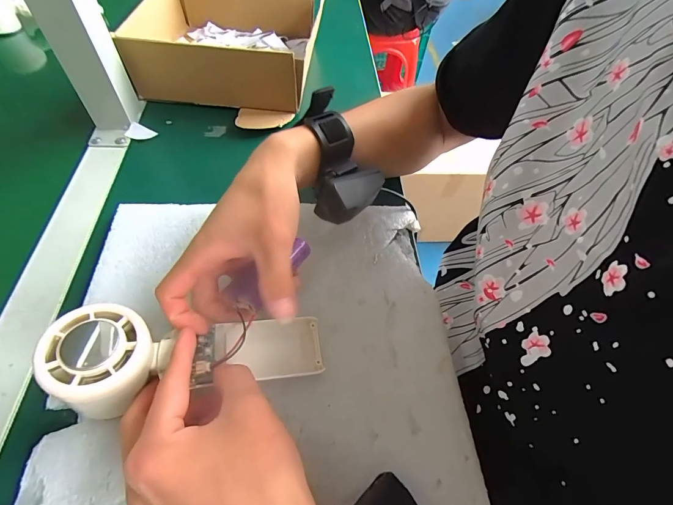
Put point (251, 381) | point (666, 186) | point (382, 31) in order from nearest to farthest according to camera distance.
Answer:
1. point (666, 186)
2. point (251, 381)
3. point (382, 31)

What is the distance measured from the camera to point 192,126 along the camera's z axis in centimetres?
41.2

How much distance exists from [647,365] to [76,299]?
0.376 metres

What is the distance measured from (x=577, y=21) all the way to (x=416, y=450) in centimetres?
28.0

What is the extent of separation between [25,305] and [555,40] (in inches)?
16.53

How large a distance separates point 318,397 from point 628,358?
0.180 m

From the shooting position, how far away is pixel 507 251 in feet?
0.790

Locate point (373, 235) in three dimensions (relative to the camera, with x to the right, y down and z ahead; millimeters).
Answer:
(35, -16, 332)

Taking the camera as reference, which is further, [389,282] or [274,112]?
[274,112]

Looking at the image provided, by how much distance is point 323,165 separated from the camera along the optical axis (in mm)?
282

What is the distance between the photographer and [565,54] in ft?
0.683

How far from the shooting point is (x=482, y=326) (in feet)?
0.821

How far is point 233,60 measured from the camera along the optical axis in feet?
1.244

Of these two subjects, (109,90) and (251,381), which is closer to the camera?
(251,381)

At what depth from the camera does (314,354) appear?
252 mm

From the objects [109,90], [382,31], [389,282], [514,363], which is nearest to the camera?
[514,363]

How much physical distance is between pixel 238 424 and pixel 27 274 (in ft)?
0.818

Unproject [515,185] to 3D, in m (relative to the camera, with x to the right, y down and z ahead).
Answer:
(0.119, -0.044, 0.234)

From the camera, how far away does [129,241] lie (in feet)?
1.002

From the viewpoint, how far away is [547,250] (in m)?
0.227

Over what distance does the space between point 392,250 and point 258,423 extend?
0.633 feet

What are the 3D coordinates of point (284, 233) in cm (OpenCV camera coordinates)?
(-3.3, -1.2, 22.6)

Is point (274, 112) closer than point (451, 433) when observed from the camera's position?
No
